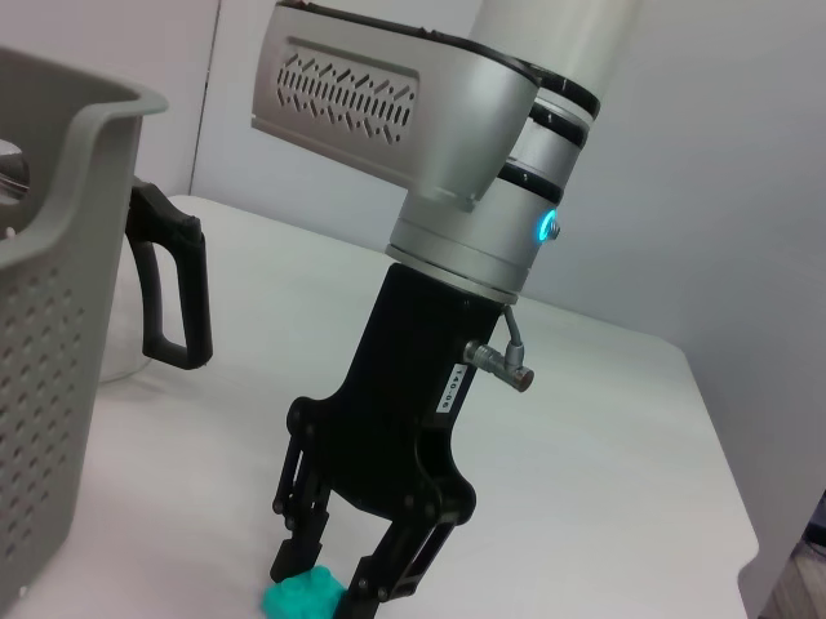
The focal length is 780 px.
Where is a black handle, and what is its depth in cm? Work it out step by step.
Location: (152, 222)
Edge pixels: (162, 193), (176, 365)
Size in the image = sqrt((176 - 162)**2 + (365 - 193)**2) = 173 px
True size ~ 10.3 cm
Distance from the camera = focal length * true size / size in the image = 780 * 10.3 / 173 = 46.4 cm
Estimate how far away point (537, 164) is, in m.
0.271
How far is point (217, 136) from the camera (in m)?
0.916
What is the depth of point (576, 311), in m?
0.891
